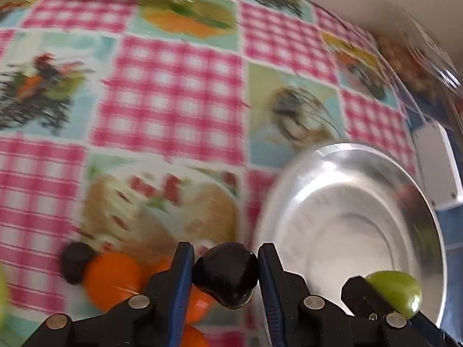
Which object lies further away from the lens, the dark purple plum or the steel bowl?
the steel bowl
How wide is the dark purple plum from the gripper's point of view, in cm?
roughly 2.6 centimeters
